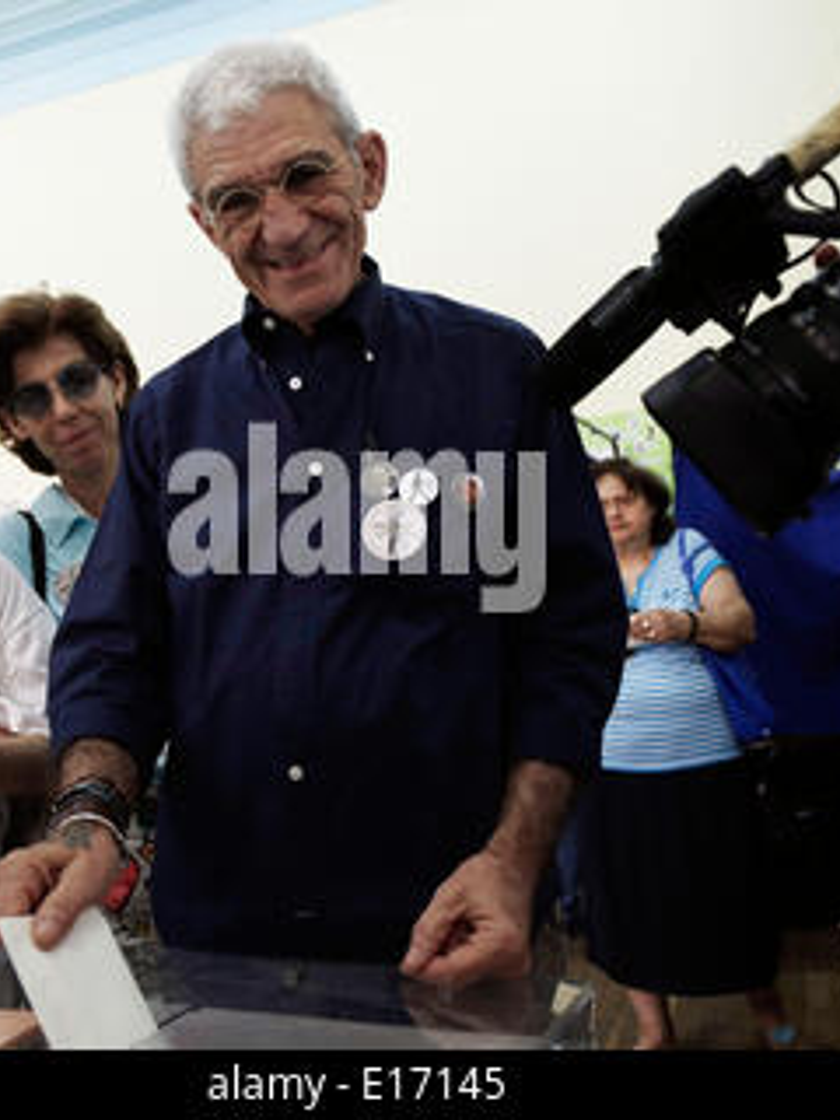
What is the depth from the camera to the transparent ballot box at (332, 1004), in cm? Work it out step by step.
Edges: (145, 995), (594, 1010)
True size parallel to the image plane ≈ 28.5 cm
Size in the image = √((594 - 145)² + (1010 - 995)²) = 449 px
Focal length ≈ 950 px
Distance = focal length · true size / size in the image = 950 · 28.5 / 449 = 60.3 cm
